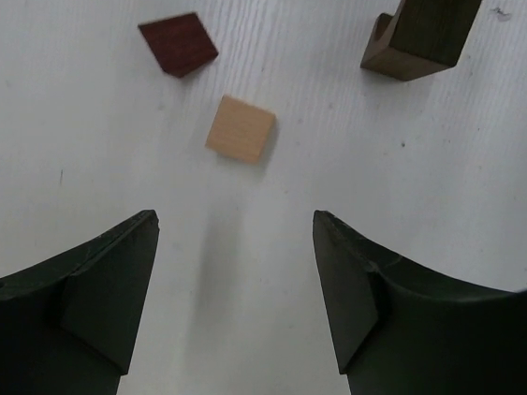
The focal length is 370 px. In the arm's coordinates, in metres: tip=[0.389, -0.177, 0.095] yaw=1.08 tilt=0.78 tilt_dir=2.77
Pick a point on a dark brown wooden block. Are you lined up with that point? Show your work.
Dark brown wooden block: at (416, 42)
Spot straight below the gripper: (253, 189)
Gap right in the image: about 0.075 m
Gap up in the image: about 0.071 m
Image right, in the arm's axes = (cos(yaw), sin(yaw)) = (cos(1.08), sin(1.08)) = (0.471, 0.882)
Image up, in the arm's axes = (-sin(yaw), cos(yaw)) = (-0.882, 0.471)
Move = gap right * image right + gap up * image up = 0.075 * (0.471, 0.882) + 0.071 * (-0.882, 0.471) = (-0.027, 0.100) m
Target = tip + move = (0.389, -0.177) + (-0.027, 0.100) = (0.362, -0.077) m
Length of the move = sqrt((-0.027)^2 + 0.100^2) = 0.104 m
Lined up (within 0.02 m)? 0.104 >= 0.02, so no
